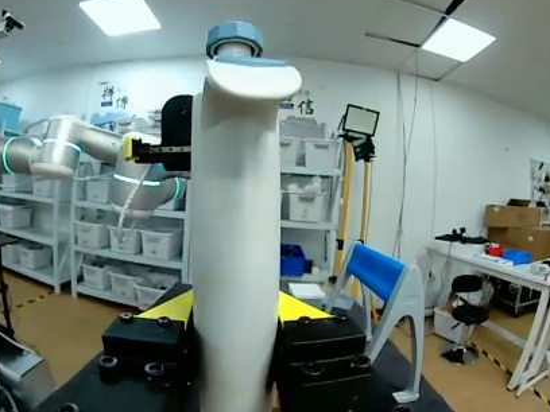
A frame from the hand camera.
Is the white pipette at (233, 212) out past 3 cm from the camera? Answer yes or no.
Yes.
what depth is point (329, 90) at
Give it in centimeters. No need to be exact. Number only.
273
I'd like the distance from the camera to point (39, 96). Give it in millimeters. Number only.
2571
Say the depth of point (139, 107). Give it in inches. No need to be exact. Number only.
105
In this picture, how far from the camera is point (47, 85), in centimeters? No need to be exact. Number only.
257
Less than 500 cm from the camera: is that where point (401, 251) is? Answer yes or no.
Yes.
